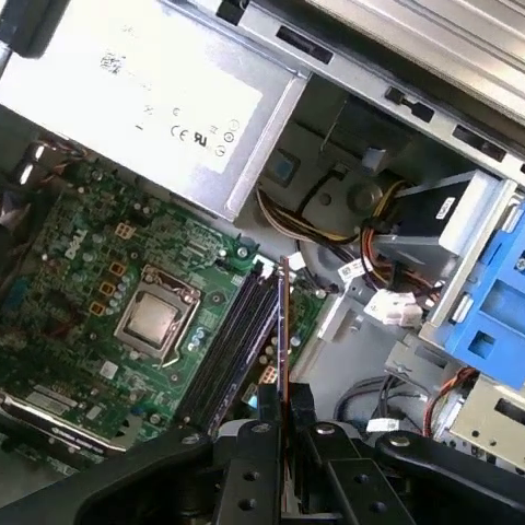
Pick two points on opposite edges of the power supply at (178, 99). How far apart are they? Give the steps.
Actual size ≈ 11.5 cm
Edges: (54, 34), (271, 148)
Size in the image = √((271 − 54)² + (148 − 34)²) = 245 px
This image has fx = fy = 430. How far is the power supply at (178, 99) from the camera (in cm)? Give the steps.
Depth = focal length × actual size ÷ size in the image = 430 × 11.5 ÷ 245 = 20.2 cm
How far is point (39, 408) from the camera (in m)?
0.29
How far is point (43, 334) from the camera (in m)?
0.35
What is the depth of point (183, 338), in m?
0.35
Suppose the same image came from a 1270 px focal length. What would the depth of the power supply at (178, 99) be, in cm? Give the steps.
Depth = focal length × actual size ÷ size in the image = 1270 × 11.5 ÷ 245 = 59.6 cm
